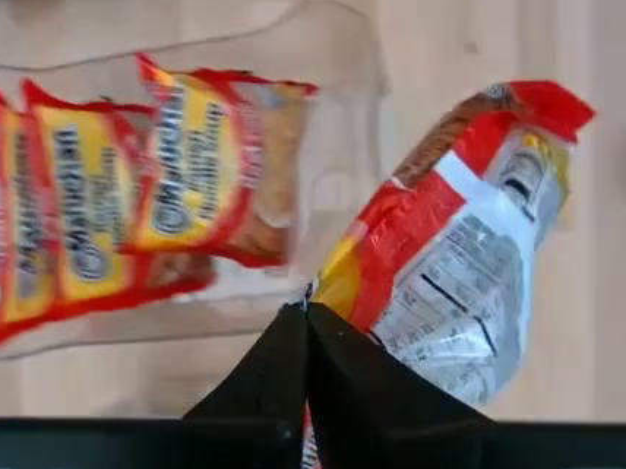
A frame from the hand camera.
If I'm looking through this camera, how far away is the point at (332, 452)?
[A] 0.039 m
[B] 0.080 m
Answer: [B]
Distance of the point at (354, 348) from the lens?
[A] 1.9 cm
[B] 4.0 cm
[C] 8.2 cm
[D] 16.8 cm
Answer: [C]
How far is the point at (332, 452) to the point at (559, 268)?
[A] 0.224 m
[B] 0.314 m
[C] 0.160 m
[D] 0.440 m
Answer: [B]
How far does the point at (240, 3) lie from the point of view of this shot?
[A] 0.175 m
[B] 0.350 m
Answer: [B]
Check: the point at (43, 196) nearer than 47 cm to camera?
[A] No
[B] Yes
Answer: [B]
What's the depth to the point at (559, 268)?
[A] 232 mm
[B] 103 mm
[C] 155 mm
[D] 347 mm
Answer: [D]
